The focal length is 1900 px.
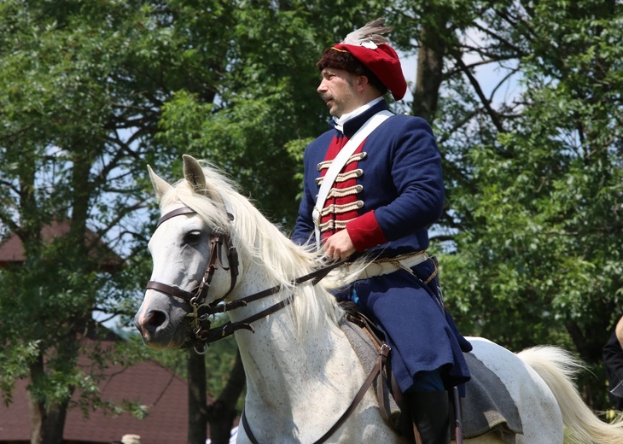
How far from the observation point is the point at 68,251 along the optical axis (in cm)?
3322

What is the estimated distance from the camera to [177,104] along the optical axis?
29.6m

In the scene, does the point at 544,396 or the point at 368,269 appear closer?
the point at 368,269

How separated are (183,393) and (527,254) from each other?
107 ft

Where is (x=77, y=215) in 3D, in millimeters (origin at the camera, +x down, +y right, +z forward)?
(-119, -4373, 35469)

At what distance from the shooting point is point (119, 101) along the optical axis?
1416 inches

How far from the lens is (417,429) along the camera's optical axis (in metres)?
9.27

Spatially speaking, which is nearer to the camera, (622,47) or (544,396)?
(544,396)

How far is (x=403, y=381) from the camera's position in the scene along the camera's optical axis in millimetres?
9141

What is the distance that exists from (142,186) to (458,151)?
5343mm

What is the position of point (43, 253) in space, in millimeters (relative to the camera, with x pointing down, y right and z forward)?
(549, -4728, 33469)

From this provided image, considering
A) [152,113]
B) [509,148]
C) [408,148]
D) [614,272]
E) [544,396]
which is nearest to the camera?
[408,148]

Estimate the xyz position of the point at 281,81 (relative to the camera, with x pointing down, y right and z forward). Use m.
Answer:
(-2.09, -0.45, 28.34)

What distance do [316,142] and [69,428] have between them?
41384 millimetres

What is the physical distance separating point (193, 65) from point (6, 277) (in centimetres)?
492

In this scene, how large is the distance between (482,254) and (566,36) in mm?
3478

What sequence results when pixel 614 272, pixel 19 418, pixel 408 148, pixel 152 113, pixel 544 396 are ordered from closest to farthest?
pixel 408 148 → pixel 544 396 → pixel 614 272 → pixel 152 113 → pixel 19 418

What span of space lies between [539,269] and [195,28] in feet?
29.9

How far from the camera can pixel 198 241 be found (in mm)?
8656

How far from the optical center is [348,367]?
361 inches

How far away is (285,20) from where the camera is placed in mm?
28937

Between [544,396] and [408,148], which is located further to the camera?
[544,396]

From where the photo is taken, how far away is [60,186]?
34.7 meters
